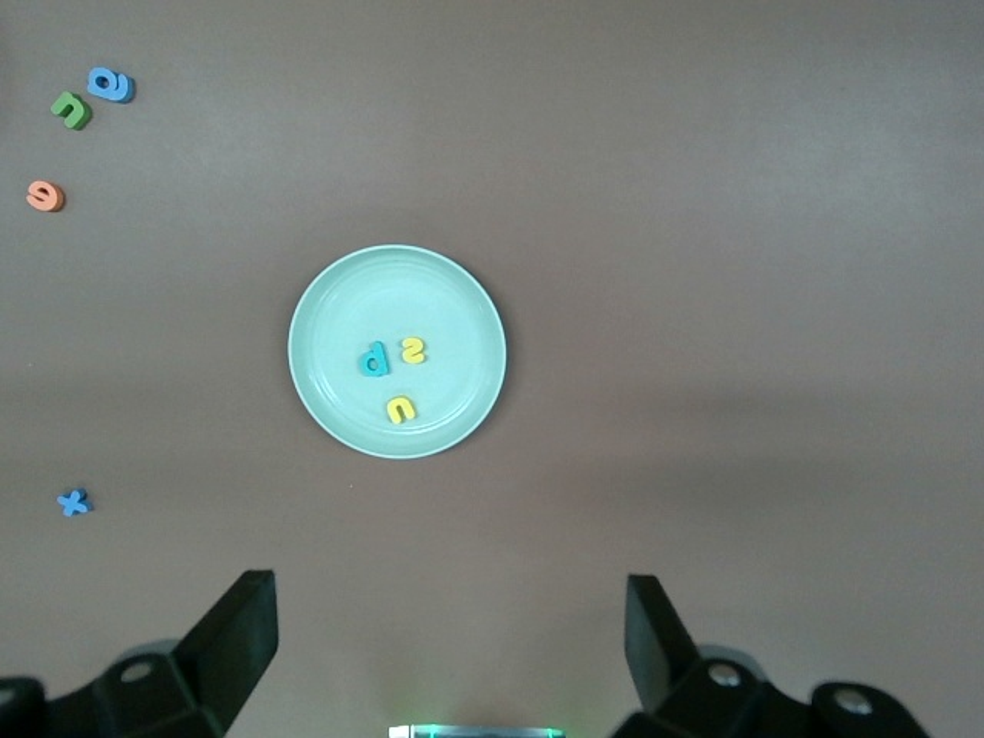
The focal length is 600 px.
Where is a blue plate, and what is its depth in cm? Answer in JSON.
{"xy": [380, 295], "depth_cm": 54.9}
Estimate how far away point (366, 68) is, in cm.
51.5
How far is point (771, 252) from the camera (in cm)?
55.0
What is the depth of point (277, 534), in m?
0.608
